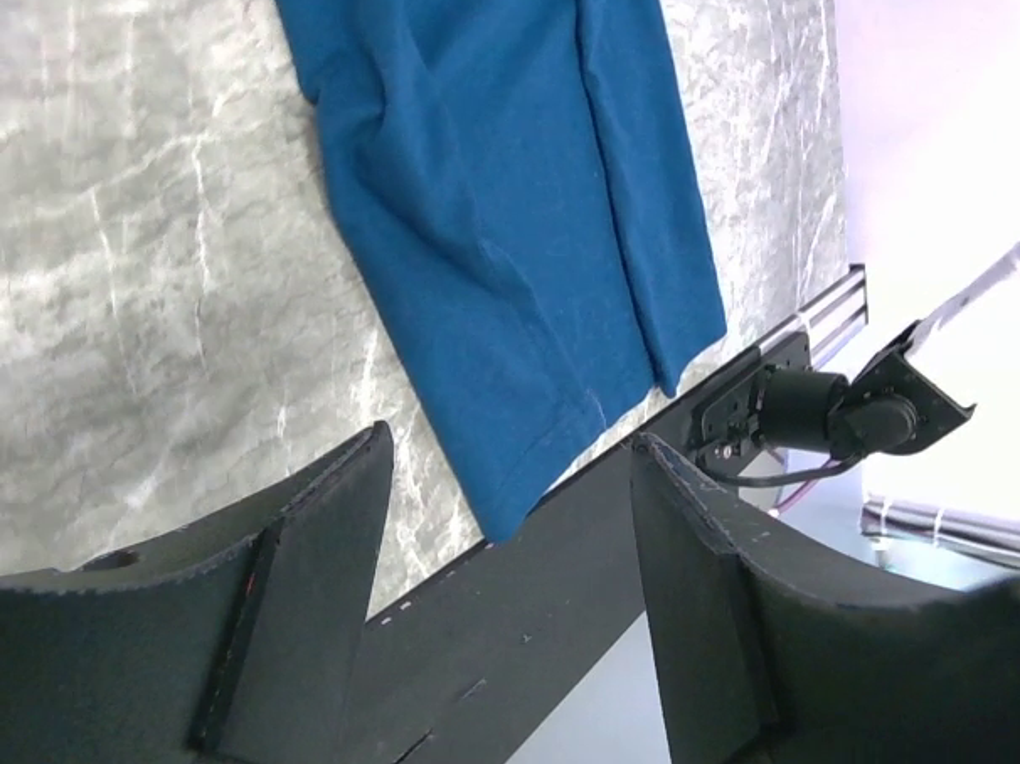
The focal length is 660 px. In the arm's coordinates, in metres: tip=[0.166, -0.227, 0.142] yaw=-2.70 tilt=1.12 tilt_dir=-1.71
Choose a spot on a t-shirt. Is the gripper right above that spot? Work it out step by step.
T-shirt: pixel (517, 209)
Where the gripper would land: (248, 403)
Offset right in the picture ≈ 0.130 m
Offset up in the picture ≈ 0.089 m
Picture right, in the arm's axes = (cos(yaw), sin(yaw)) = (cos(-2.70), sin(-2.70)) = (-0.904, -0.427)
Picture up, in the arm's axes = (-sin(yaw), cos(yaw)) = (0.427, -0.904)
Move = offset right × picture right + offset up × picture up = 0.130 × (-0.904, -0.427) + 0.089 × (0.427, -0.904) = (-0.080, -0.136) m
New position = tip + move = (0.166, -0.227) + (-0.080, -0.136) = (0.086, -0.363) m
Distance to move = √((-0.080)² + (-0.136)²) = 0.158 m
Lined up (within 0.02 m)? 0.158 ≥ 0.02, so no
